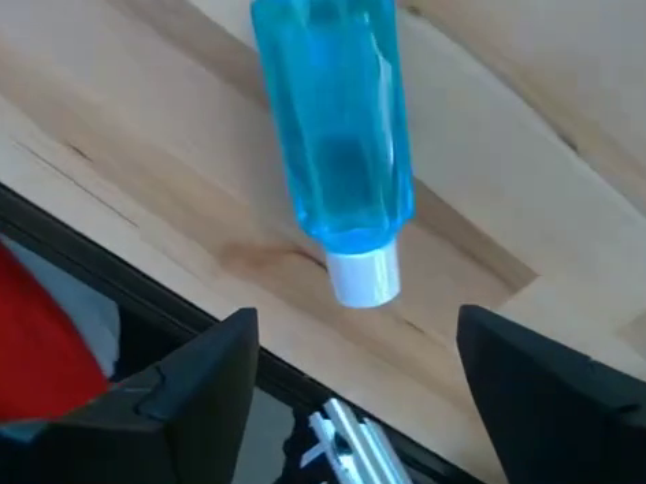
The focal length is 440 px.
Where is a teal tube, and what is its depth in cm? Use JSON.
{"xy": [336, 137], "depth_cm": 11.2}
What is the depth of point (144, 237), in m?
0.169
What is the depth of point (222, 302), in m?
0.180
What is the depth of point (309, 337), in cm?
18.3
